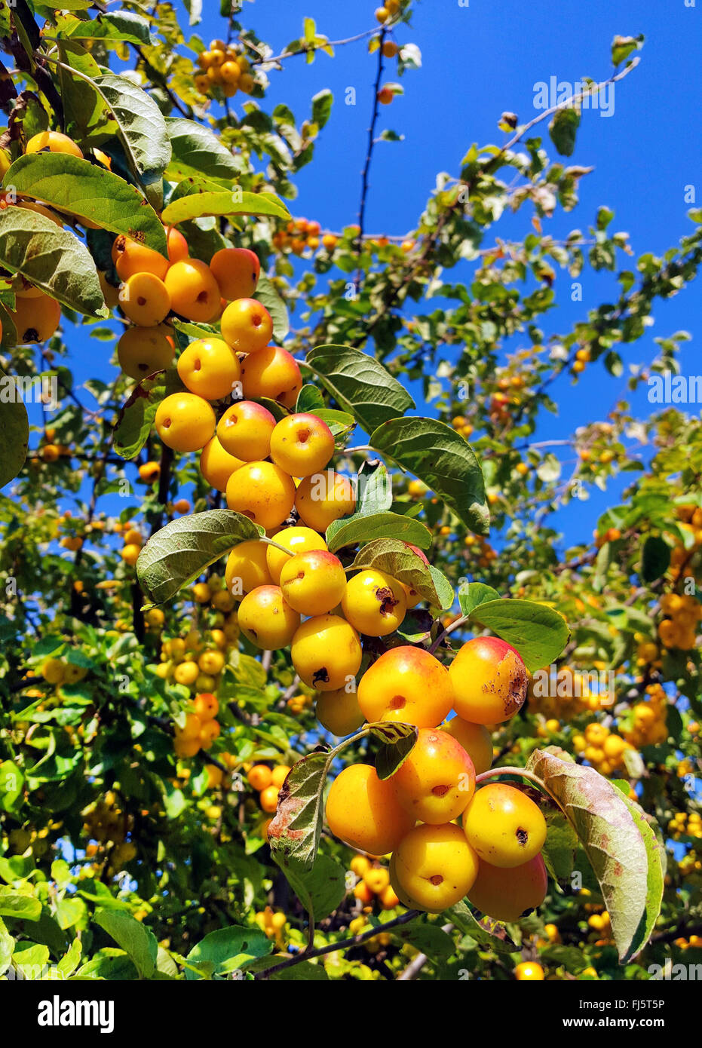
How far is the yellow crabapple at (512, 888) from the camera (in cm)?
20.1
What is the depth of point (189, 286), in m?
0.270
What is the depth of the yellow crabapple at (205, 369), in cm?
25.8
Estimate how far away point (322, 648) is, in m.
0.210
